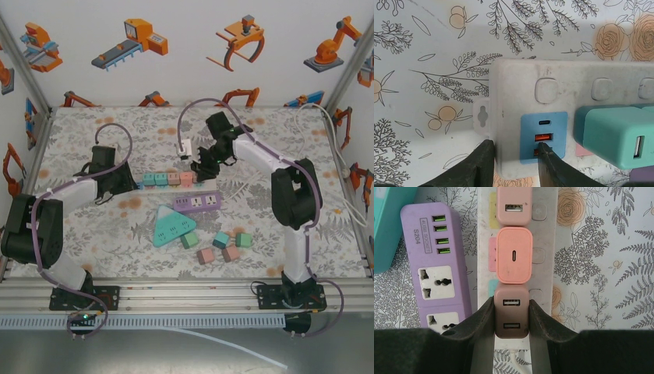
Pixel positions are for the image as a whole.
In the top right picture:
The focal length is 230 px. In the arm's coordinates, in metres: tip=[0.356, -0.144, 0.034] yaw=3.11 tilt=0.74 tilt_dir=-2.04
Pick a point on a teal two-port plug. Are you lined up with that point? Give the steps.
Teal two-port plug: pixel (631, 137)
Going straight down, the gripper lands at: (515, 145)
Error right in the picture ≈ 0.044 m
Error up in the picture ≈ 0.016 m
Picture right, in the arm's axes = (cos(yaw), sin(yaw)) = (cos(3.11), sin(3.11)) = (-1.000, 0.032)
Picture up, in the arm's axes = (-sin(yaw), cos(yaw)) = (-0.032, -1.000)
Move = error right × picture right + error up × picture up = 0.044 × (-1.000, 0.032) + 0.016 × (-0.032, -1.000) = (-0.045, -0.015) m
Goal = tip + move = (0.356, -0.144) + (-0.045, -0.015) = (0.311, -0.159) m
Length of the move = √((-0.045)² + (-0.015)²) = 0.047 m
Lined up (within 0.02 m)? 0.047 ≥ 0.02, so no
